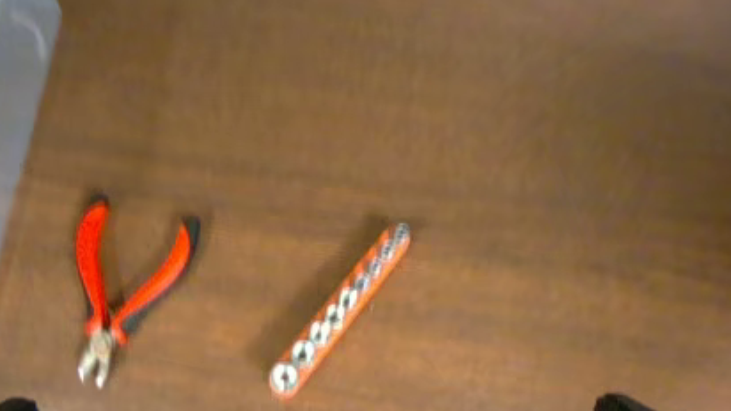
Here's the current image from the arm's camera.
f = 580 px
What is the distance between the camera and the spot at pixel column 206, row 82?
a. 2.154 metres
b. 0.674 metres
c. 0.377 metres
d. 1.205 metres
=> c
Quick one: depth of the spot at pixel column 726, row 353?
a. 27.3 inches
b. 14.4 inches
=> b
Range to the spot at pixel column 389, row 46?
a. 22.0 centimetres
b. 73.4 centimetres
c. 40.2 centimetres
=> c
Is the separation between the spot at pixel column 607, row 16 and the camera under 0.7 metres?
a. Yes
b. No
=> a
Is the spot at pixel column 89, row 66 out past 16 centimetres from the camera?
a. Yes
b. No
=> a
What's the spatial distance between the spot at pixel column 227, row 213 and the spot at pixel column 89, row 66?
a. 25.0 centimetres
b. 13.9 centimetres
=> b
